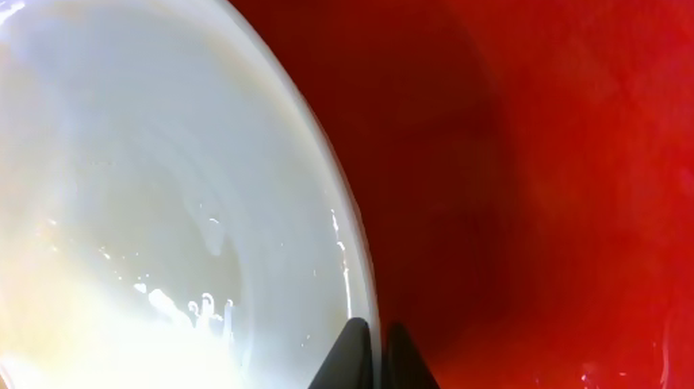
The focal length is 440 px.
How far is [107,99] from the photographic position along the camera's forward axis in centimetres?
12.0

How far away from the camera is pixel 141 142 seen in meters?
0.12

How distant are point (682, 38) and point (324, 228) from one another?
0.268ft

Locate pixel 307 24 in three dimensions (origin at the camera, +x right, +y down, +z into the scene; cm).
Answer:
(-0.9, -4.0, 10.3)

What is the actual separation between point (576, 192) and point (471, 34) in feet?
0.13

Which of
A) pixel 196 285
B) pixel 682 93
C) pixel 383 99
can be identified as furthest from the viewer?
pixel 196 285

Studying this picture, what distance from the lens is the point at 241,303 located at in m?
0.12

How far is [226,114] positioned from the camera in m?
0.11

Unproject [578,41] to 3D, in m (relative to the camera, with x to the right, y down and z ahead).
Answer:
(0.045, -0.030, 0.082)

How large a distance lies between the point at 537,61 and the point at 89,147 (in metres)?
0.12

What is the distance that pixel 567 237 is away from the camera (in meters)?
0.09

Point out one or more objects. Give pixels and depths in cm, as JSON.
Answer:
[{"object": "tray floor", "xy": [622, 142], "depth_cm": 8.1}, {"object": "plate", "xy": [123, 237], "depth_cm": 12.9}]

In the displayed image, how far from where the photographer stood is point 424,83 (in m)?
0.09

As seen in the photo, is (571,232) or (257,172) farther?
(257,172)

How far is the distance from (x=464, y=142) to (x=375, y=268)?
0.118 feet

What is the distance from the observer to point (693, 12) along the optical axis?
0.07 m

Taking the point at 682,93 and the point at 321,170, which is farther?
the point at 321,170

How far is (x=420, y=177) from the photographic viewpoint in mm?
98
